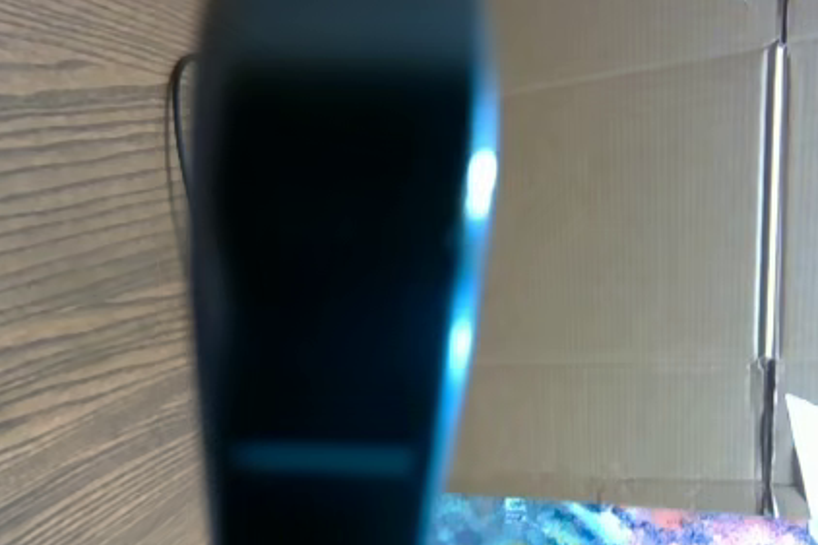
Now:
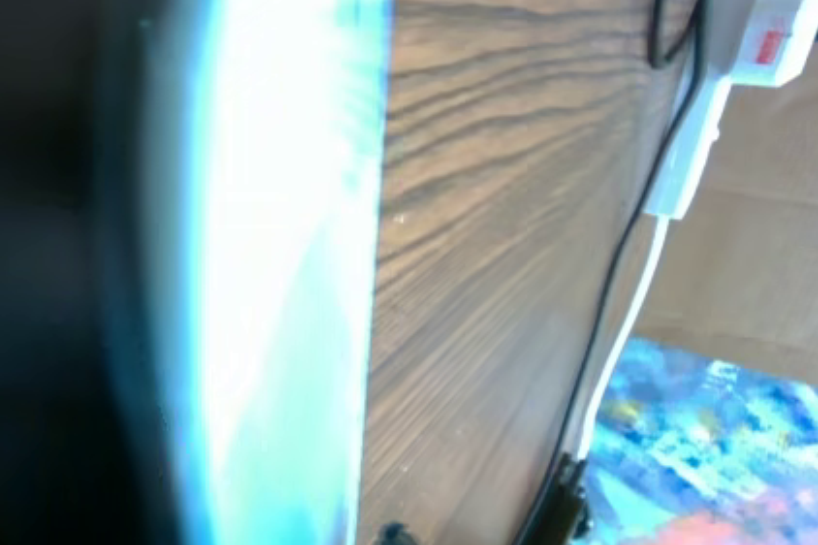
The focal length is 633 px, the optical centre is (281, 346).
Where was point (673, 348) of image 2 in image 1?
[473, 495]
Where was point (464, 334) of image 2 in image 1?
[86, 495]
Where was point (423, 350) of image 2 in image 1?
[39, 504]
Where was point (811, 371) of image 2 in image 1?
[568, 489]
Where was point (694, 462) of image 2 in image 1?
out of view
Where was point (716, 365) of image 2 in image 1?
[507, 501]
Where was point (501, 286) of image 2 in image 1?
[119, 465]
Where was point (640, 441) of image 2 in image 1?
out of view
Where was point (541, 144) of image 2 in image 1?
[122, 386]
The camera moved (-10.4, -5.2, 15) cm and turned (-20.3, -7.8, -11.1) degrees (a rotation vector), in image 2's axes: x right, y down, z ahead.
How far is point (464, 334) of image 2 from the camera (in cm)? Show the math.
Match in image 1: (86, 495)
Lens distortion: small
With the camera's turn undone = (86, 495) rotated by (20.3, 7.8, 11.1) degrees = (176, 237)
Parallax in x = 176 - 464 = -288 px
Pixels from centre = 176 - 281 = -105 px
Depth = (focal length * move right - pixels from centre * move ahead) / parallax = (633 * (-10.4) - (-105) * 15) / (-288) = (-6583.2 - (-1575)) / (-288) = -5008.2 / (-288) = 17.4 cm
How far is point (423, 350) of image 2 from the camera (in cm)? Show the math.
Match in image 1: (39, 504)
Lens distortion: small
With the camera's turn undone = (39, 504) rotated by (20.3, 7.8, 11.1) degrees = (133, 237)
Parallax in x = 133 - 423 = -290 px
Pixels from centre = 133 - 281 = -148 px
Depth = (focal length * move right - pixels from centre * move ahead) / parallax = (633 * (-10.4) - (-148) * 15) / (-290) = (-6583.2 - (-2220)) / (-290) = -4363.2 / (-290) = 15.0 cm
